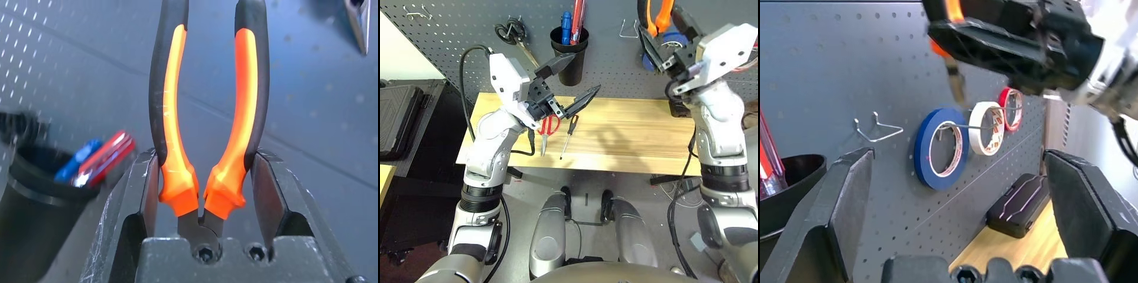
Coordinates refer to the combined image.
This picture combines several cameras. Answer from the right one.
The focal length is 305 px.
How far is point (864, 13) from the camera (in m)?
0.303
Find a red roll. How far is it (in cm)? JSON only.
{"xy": [1009, 108], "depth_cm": 59.8}
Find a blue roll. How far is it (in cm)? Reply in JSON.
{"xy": [941, 149], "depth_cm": 43.8}
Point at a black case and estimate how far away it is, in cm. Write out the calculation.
Location: (1021, 205)
Opposite edges: (1005, 193), (1038, 215)
Span in the image = sqrt((1038 - 1005)**2 + (215 - 193)**2) = 40 px
Real span ~ 8.1 cm
Depth = focal length * real span / span in the image = 305 * 8.1 / 40 = 61.8 cm
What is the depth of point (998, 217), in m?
0.581
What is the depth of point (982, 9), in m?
0.244
